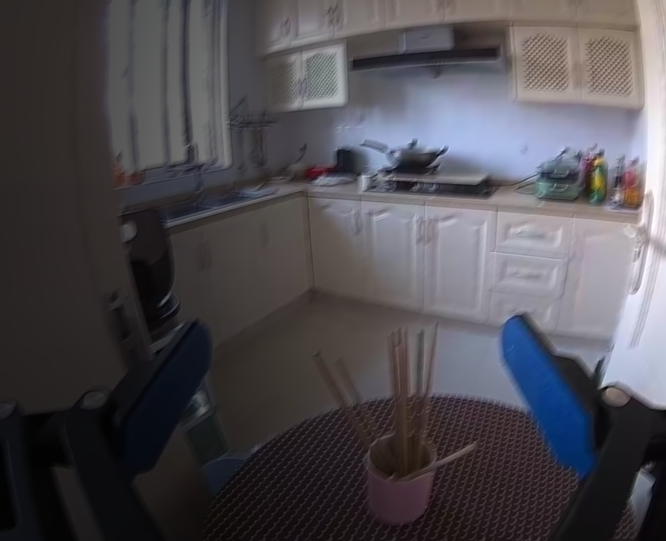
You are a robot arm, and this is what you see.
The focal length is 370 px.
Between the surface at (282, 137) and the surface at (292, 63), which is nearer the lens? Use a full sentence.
Comparing the surface at (292, 63) with the surface at (282, 137), the nearer to the camera is the surface at (292, 63).
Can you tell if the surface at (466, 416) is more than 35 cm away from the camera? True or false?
True.
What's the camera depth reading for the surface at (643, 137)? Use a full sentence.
In this image, the depth of the surface at (643, 137) is roughly 130 cm.
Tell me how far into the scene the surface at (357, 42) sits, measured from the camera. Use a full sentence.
The camera sees the surface at (357, 42) at a depth of 205 cm.
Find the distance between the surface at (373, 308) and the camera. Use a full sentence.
The surface at (373, 308) sits 234 cm from the camera.
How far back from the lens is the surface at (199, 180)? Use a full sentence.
The surface at (199, 180) sits 213 cm from the camera.
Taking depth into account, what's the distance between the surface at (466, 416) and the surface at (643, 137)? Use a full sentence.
The surface at (466, 416) and the surface at (643, 137) sit about 177 cm from each other.
